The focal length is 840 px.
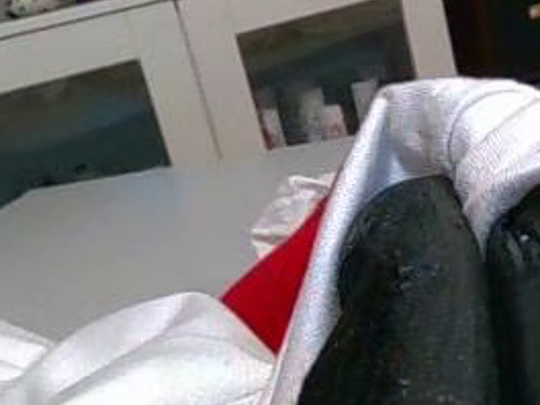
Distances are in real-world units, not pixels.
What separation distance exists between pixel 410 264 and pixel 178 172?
2.605ft

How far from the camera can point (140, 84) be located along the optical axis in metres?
1.094

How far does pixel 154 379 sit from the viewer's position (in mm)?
178

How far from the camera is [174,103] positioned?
110.3cm

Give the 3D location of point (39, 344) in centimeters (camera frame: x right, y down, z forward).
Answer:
(-8.0, 5.0, 31.3)

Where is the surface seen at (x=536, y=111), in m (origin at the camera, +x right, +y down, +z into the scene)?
(0.029, -0.010, 0.086)

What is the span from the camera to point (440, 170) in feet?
0.313

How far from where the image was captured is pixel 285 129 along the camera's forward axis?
117.9 cm

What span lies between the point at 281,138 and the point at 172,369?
3.302 feet

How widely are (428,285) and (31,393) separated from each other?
19.9 cm

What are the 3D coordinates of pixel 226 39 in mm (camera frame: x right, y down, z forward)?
(-55, -212, 1099)

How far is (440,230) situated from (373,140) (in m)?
0.027

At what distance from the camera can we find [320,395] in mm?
65

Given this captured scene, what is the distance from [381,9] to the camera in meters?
1.138

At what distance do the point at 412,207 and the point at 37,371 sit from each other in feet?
0.622

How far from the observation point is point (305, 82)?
3.804 feet

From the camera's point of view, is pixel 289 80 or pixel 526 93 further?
pixel 289 80

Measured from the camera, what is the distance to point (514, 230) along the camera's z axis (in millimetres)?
78

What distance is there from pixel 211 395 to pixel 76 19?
3.113ft
